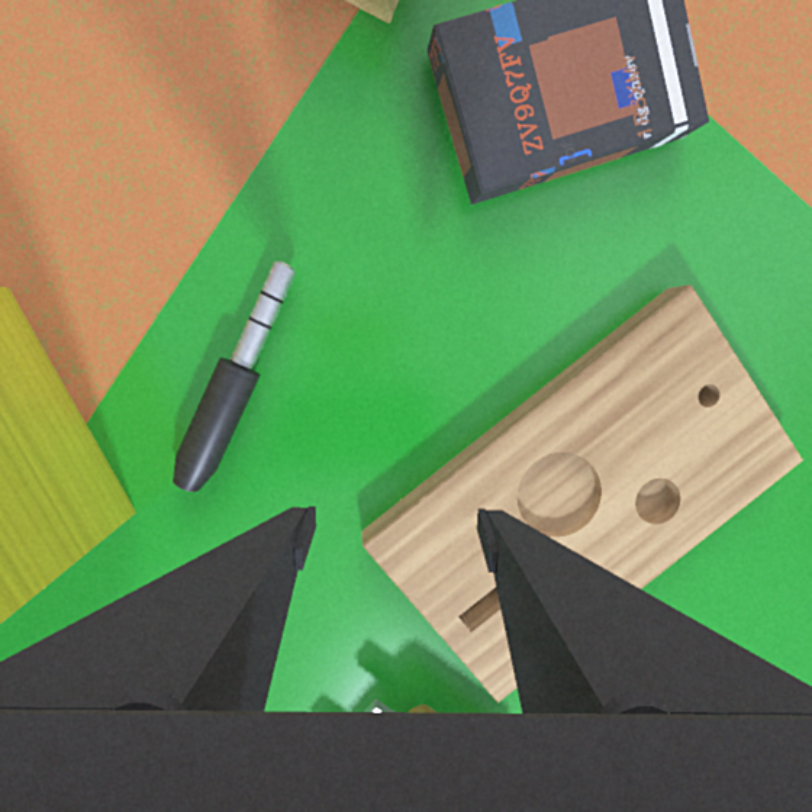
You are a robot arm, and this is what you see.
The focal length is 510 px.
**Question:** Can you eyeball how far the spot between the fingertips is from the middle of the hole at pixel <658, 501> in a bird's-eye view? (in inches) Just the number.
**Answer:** 3.2

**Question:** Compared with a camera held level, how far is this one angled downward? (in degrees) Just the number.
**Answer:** 80

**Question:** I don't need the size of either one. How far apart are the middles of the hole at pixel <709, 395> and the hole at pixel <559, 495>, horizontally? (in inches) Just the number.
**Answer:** 2.0

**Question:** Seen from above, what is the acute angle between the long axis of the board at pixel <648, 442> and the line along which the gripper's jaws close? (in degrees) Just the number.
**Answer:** 39

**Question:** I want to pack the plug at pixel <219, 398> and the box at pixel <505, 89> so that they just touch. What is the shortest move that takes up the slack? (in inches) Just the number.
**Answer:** 2.1

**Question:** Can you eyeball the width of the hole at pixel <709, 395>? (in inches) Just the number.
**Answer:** 0.3

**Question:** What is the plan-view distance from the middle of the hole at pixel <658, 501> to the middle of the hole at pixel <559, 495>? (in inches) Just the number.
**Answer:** 1.2

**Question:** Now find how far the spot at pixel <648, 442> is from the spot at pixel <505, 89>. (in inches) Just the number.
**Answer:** 4.1

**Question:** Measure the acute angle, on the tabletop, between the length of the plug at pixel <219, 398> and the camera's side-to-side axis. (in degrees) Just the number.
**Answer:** 64

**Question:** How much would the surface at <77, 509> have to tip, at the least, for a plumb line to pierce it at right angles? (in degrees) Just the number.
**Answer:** 90

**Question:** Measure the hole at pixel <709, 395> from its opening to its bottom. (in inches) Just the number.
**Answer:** 0.3

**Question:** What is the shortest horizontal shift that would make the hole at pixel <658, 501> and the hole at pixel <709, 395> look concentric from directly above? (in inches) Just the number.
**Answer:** 1.3

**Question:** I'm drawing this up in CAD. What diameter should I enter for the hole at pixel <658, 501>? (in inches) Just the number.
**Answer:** 0.6

